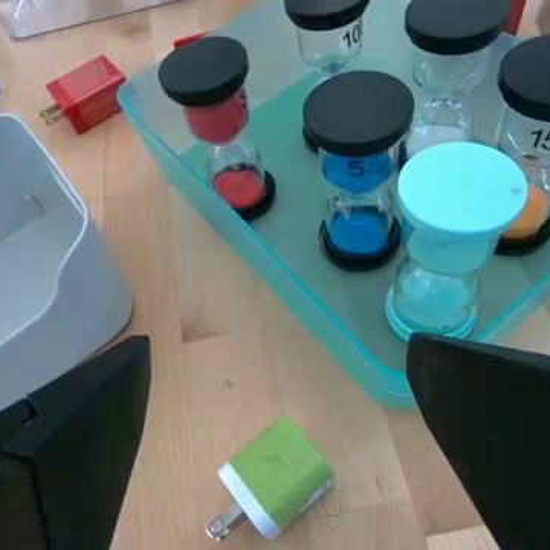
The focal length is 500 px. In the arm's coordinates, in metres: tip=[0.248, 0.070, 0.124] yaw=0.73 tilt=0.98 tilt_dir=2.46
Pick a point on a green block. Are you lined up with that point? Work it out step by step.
Green block: at (275, 472)
Where the gripper would land if lowered straight down: (327, 473)
Error right in the image ≈ -0.020 m
Error up in the image ≈ 0.000 m
Image right, in the arm's axes = (cos(yaw), sin(yaw)) = (cos(0.73), sin(0.73)) = (0.745, 0.667)
Image up, in the arm's axes = (-sin(yaw), cos(yaw)) = (-0.667, 0.745)
Move = error right × image right + error up × image up = -0.020 × (0.745, 0.667) + 0.000 × (-0.667, 0.745) = (-0.015, -0.013) m
Target = tip + move = (0.248, 0.070) + (-0.015, -0.013) = (0.233, 0.057) m
Length of the move = √((-0.015)² + (-0.013)²) = 0.01985 m
Lined up (within 0.02 m)? 0.01985 < 0.02, so yes
